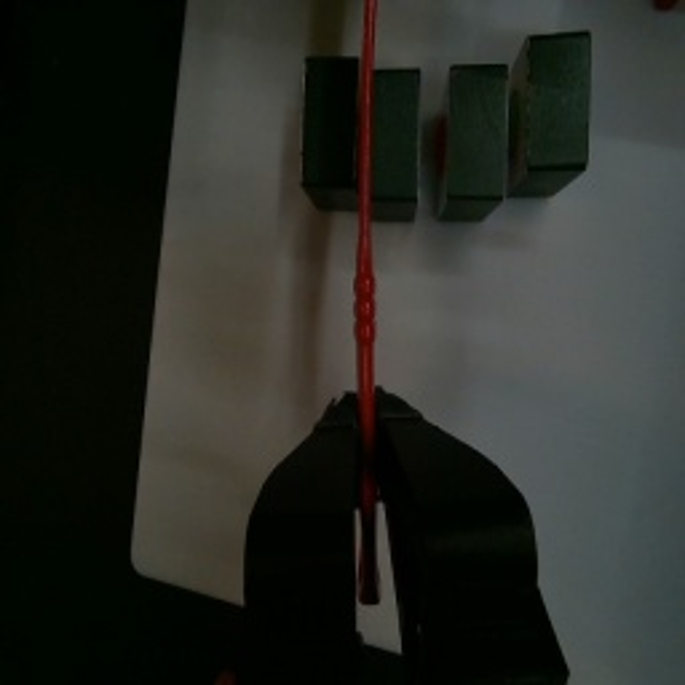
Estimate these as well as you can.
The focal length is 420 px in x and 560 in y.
Along the camera's viewing axis, point (x=667, y=276) is 7.1 inches out.
The camera's distance to point (x=215, y=603) is greater than its distance to point (x=373, y=493) by 3.8 inches.
Looking through the camera, point (x=573, y=202) is about 7.2 inches away.
Measured from the camera, point (x=274, y=250) sits behind point (x=421, y=469) by 4.6 inches.
The distance separating point (x=215, y=603) and point (x=274, y=250) is roughly 5.3 inches.
The z-distance from the camera to point (x=239, y=266) is 8.0 inches.
